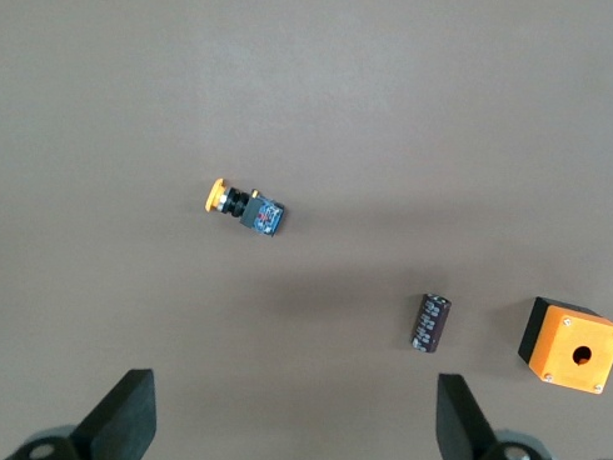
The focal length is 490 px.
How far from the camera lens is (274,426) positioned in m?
0.598

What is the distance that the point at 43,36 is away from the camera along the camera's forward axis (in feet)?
1.697

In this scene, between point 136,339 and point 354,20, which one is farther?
point 136,339

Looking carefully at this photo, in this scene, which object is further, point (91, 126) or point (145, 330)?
point (145, 330)

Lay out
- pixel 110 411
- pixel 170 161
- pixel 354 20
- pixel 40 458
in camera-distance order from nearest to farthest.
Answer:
pixel 40 458
pixel 110 411
pixel 354 20
pixel 170 161

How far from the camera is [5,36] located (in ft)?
1.700

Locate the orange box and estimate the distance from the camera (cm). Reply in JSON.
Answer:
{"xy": [569, 343], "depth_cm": 50.2}

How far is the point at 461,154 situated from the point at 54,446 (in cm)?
49.2

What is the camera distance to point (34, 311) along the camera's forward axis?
0.578 m

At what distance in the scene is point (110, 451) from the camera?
0.126 meters

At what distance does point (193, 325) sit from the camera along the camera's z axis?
0.576 m

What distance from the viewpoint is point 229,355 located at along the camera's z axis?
1.908 ft

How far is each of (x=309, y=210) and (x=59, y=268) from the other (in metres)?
0.293

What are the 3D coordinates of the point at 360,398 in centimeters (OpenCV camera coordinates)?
(6.6, 20.2, 58.8)

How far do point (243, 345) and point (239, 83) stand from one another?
300mm

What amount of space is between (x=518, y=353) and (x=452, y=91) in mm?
319

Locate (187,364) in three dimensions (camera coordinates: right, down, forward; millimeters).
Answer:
(-140, 158, 585)

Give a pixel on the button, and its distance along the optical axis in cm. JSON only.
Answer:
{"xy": [244, 209], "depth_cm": 52.2}

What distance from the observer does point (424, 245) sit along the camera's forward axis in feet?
1.803
